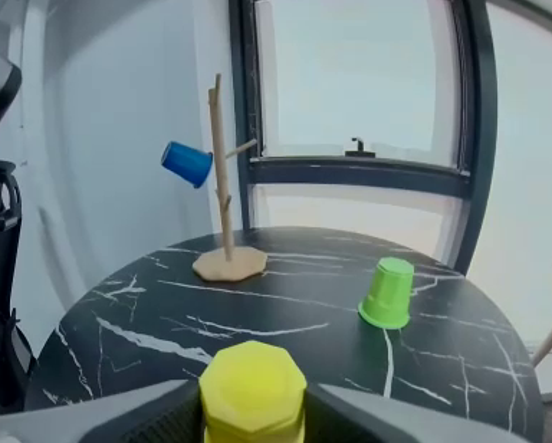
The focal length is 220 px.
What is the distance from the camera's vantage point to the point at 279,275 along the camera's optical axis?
408mm

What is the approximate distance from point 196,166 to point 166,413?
366 mm

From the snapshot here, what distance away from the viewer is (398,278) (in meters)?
0.247

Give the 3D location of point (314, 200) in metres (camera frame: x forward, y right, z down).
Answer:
(0.938, 0.161, -0.090)

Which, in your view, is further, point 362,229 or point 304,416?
point 362,229

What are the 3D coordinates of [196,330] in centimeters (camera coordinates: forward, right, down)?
(25.2, -10.7, 14.3)

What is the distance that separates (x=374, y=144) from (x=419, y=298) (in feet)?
2.310

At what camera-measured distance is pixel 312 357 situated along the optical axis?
0.712 feet

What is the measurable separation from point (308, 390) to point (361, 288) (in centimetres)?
31.4

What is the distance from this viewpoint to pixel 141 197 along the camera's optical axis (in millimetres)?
739

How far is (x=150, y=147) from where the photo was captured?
2.220 feet

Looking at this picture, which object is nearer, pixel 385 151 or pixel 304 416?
pixel 304 416

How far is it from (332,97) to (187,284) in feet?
2.845

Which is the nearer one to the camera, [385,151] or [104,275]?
[385,151]

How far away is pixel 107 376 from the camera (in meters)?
0.162

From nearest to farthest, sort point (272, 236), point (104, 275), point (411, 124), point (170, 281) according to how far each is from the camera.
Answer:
point (170, 281) → point (272, 236) → point (411, 124) → point (104, 275)

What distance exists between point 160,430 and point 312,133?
3.209 feet

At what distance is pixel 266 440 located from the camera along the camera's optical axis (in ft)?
0.220

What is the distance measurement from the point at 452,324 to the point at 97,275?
4.738 feet

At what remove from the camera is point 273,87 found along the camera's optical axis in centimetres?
87.6

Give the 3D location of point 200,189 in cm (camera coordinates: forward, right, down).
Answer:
(66.3, -23.2, -10.6)

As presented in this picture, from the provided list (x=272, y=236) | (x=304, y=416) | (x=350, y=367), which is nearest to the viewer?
(x=304, y=416)

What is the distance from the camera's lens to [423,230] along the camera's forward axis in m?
0.856
